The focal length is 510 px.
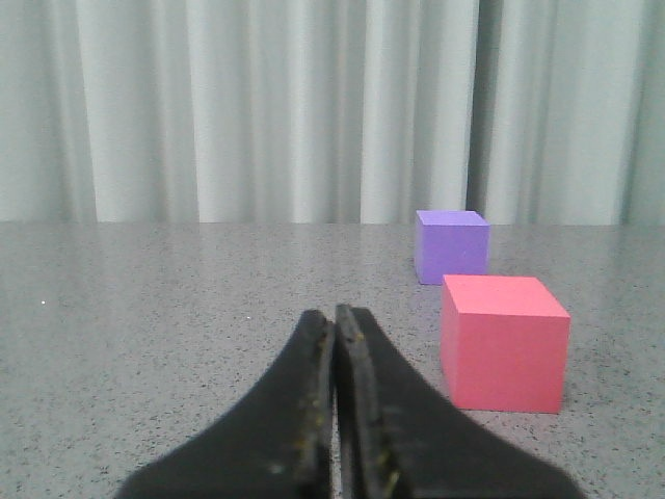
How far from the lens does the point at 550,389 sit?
28.9 centimetres

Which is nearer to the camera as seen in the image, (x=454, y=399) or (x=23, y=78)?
(x=454, y=399)

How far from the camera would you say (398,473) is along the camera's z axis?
6.0 cm

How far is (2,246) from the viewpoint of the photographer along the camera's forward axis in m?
0.62

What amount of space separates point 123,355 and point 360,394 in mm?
319

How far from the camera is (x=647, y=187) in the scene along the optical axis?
756 mm

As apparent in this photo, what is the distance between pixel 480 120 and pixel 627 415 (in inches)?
19.76

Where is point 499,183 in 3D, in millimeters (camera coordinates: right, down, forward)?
(235, -61, 723)

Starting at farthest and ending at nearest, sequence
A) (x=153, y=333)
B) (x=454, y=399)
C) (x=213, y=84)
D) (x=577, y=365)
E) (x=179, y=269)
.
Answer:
1. (x=213, y=84)
2. (x=179, y=269)
3. (x=153, y=333)
4. (x=577, y=365)
5. (x=454, y=399)

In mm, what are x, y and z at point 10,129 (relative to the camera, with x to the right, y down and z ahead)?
(-447, -134, 713)

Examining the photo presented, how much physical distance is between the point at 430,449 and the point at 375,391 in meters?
0.02

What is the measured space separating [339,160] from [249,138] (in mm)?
132

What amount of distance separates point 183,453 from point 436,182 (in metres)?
0.69

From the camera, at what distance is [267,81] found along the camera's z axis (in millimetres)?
702

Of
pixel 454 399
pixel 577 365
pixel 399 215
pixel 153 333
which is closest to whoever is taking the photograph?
pixel 454 399

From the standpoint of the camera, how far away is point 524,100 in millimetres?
695

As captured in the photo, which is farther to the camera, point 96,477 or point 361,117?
point 361,117

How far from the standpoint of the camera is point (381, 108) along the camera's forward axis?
68.3 centimetres

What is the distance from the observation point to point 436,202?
0.73 m

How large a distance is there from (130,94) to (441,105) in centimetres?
42.6

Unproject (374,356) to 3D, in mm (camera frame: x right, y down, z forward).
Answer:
(7, 24, 93)

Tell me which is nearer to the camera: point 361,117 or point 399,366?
point 399,366

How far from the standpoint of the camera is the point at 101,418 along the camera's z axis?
28.9 centimetres
